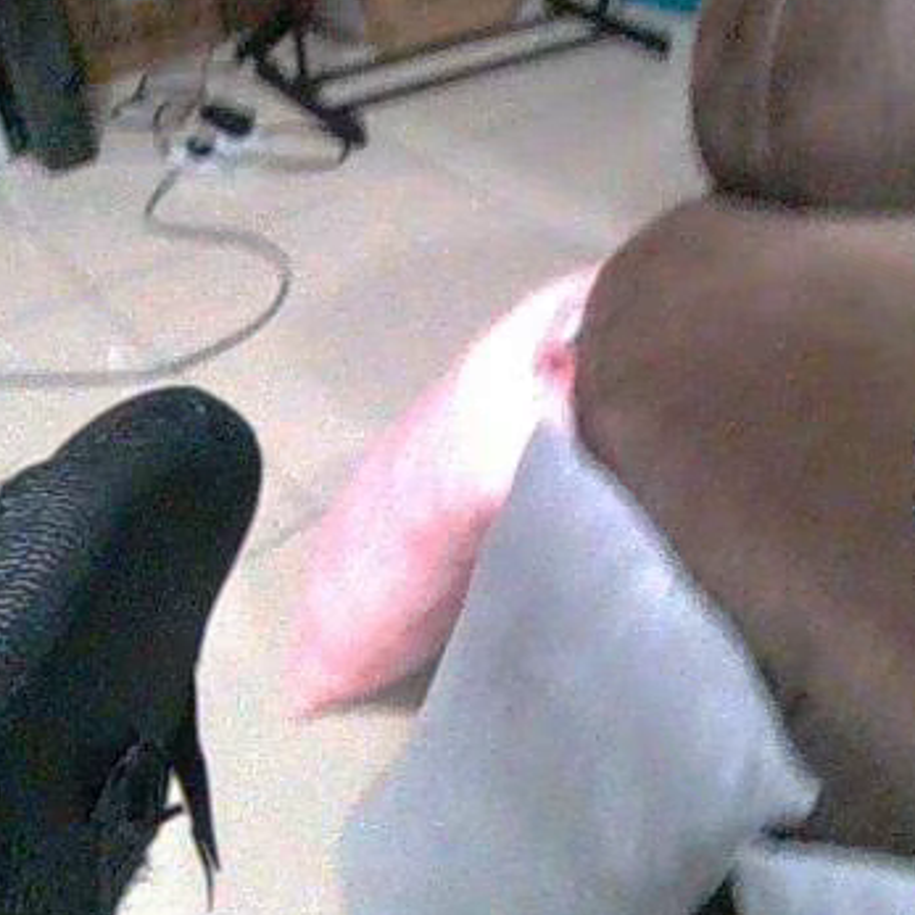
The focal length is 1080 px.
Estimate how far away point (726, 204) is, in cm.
84.3
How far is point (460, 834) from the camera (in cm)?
59.8
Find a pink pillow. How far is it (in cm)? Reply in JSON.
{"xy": [428, 497], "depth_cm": 80.8}
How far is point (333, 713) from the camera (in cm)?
93.6
